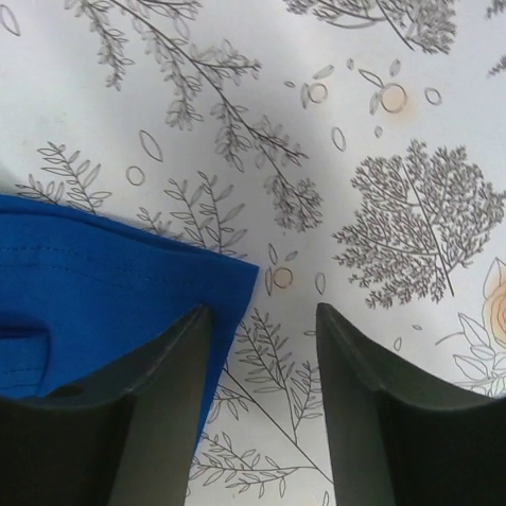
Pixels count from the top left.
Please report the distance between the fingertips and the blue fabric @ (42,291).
0.077 m.
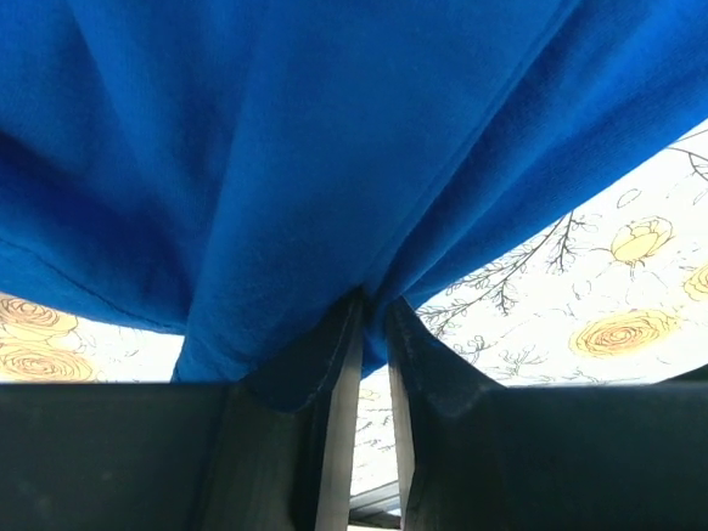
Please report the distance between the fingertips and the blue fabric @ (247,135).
0.066 m.
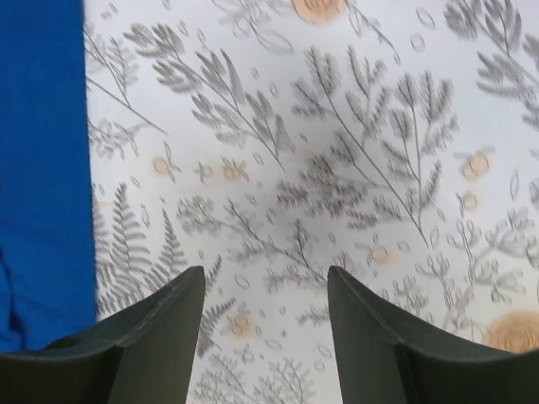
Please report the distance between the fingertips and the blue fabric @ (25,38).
0.193 m.
